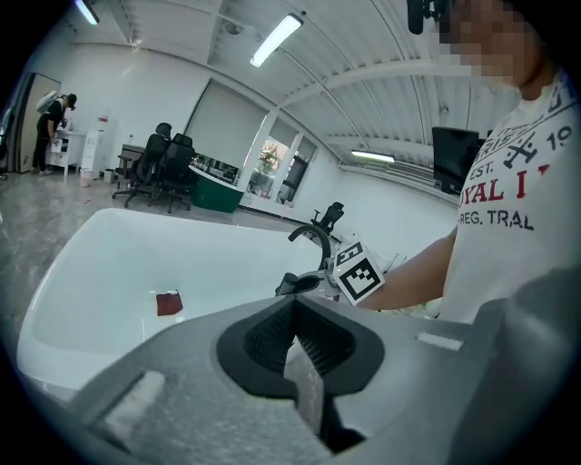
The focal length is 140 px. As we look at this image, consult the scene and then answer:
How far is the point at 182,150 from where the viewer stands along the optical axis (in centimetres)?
167.1

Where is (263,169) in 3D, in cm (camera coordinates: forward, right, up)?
(350.4, -74.7, 164.3)

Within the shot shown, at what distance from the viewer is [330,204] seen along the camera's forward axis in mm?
5021

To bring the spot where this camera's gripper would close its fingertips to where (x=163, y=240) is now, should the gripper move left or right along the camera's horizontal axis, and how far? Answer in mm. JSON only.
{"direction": "left", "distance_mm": 687}

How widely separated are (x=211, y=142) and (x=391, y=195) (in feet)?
16.26

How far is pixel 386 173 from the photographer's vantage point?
3292 millimetres

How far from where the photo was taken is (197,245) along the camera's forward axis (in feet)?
2.35

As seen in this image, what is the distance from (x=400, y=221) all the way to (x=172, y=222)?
14.969ft

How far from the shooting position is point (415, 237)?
2923mm

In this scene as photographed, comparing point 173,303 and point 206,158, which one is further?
point 206,158

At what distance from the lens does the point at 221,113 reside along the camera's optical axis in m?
2.29

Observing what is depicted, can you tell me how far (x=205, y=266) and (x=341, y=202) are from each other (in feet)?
15.44

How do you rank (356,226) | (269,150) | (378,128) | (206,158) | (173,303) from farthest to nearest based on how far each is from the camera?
1. (356,226)
2. (269,150)
3. (206,158)
4. (378,128)
5. (173,303)

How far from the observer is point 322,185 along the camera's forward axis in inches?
184.18

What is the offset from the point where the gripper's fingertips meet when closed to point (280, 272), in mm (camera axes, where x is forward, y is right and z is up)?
(1047, -97, -324)

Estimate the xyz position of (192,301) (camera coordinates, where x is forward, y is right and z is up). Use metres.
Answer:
(0.675, -0.601, -0.438)

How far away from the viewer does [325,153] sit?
412.1 centimetres

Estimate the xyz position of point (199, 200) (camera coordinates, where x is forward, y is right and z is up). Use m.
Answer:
(2.298, -1.755, 0.563)

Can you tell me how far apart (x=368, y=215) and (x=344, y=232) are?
0.95 metres

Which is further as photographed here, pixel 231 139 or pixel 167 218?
pixel 231 139

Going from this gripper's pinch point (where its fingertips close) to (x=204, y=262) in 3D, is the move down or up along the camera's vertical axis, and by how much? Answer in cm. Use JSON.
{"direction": "down", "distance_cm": 15.6}

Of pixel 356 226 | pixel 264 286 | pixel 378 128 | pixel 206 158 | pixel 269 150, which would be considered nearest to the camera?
pixel 264 286

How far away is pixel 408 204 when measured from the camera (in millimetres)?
3101

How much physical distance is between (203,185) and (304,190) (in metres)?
3.04

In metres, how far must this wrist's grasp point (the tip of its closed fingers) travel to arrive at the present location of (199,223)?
0.82

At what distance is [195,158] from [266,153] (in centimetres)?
175.6
